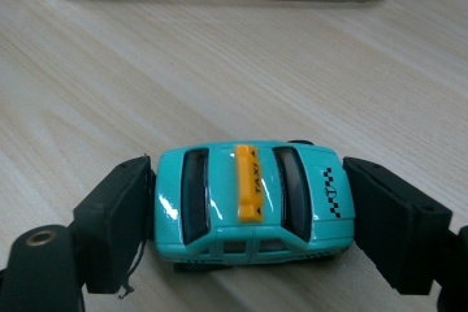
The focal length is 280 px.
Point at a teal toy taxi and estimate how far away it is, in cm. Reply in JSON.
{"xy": [255, 198], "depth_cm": 7.3}
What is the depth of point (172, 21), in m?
0.14
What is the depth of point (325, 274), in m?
0.10
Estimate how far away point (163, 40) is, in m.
0.14
